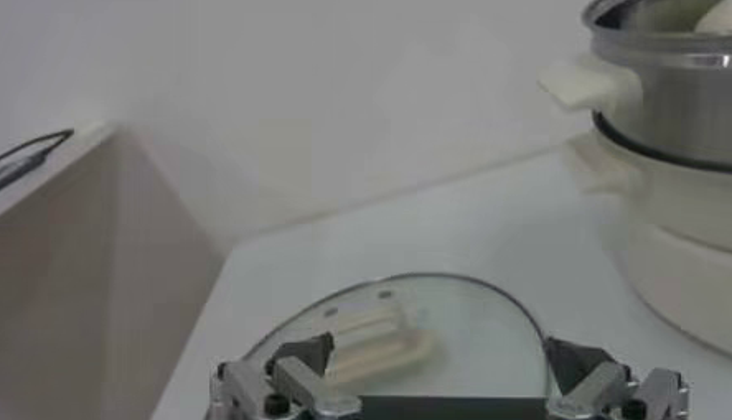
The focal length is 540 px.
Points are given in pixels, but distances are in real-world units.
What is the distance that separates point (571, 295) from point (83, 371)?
0.77m

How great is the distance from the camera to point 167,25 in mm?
652

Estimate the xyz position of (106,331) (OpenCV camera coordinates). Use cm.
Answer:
(-38.4, 18.2, 84.5)

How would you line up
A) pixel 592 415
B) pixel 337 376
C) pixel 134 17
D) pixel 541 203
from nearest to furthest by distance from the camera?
pixel 592 415 → pixel 337 376 → pixel 541 203 → pixel 134 17

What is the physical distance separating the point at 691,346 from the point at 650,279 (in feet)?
0.18

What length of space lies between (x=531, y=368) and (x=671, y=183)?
0.17 metres

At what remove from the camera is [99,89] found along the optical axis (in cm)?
68.8

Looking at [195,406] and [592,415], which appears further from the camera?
[195,406]

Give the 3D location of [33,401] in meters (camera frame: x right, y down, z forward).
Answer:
(-0.523, 0.303, 0.906)

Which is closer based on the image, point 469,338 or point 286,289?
point 469,338

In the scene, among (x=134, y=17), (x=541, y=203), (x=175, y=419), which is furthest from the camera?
(x=134, y=17)

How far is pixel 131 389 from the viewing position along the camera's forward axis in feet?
2.94

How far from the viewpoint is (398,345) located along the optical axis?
41.1cm

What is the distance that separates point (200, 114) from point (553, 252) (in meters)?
0.46

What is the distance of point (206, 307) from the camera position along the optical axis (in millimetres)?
634

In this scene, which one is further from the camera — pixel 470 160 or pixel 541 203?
pixel 470 160

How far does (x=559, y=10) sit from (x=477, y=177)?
0.735 ft

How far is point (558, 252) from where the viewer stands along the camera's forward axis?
0.51 metres

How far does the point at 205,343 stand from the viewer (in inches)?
22.40

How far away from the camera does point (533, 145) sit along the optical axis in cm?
69.7

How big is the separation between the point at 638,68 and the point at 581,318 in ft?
0.69

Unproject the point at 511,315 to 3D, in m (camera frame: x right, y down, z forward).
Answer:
(0.124, 0.089, 0.448)

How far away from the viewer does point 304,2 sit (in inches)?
24.93
